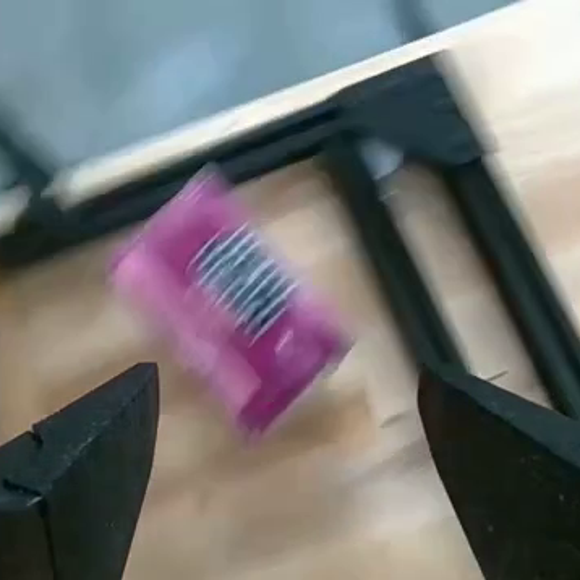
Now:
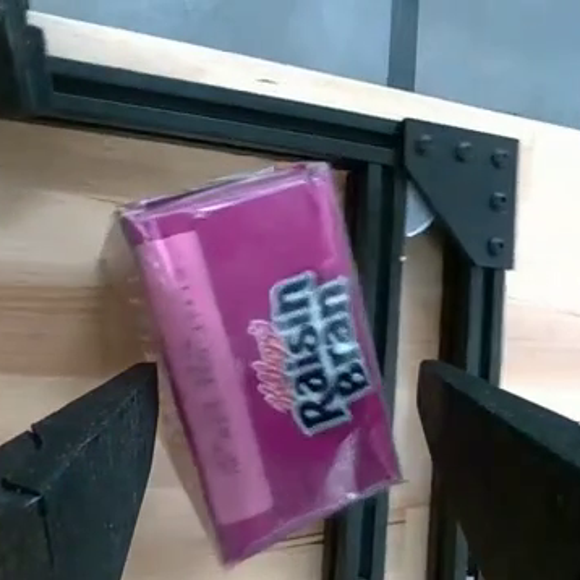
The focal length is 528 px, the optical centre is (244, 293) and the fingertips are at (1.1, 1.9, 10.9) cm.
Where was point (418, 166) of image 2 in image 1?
[367, 118]
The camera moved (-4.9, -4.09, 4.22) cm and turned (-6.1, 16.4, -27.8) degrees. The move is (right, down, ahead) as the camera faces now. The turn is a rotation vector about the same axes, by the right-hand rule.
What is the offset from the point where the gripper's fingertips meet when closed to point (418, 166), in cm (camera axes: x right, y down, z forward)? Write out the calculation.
Same point in image 1: (367, 118)
Lens distortion: small
Corrected for the turn = (367, 118) rotated by (6.1, -16.4, 27.8) degrees = (301, 107)
Parallax in x = 301 - 418 = -117 px
Pixels from centre = 301 - 244 = 57 px
Depth = (focal length * move right - pixels from centre * move ahead) / parallax = (528 * (-4.9) - 57 * 4.22) / (-117) = (-2587.2 - 240.54) / (-117) = -2827.74 / (-117) = 24.2 cm
Right of the camera = (x - centre x) * depth / focal length = (418 - 244) * 24.2 / 528 = 8.0 cm
Down from the camera = (y - centre y) * depth / focal length = (166 - 293) * 24.2 / 528 = -5.8 cm
Offset = (right, down, depth) - fingertips = (8.0, -5.8, 24.2) - (1.1, 1.9, 10.9) = (6.9, -7.7, 13.3) cm
Is that point where the fingertips would close? no
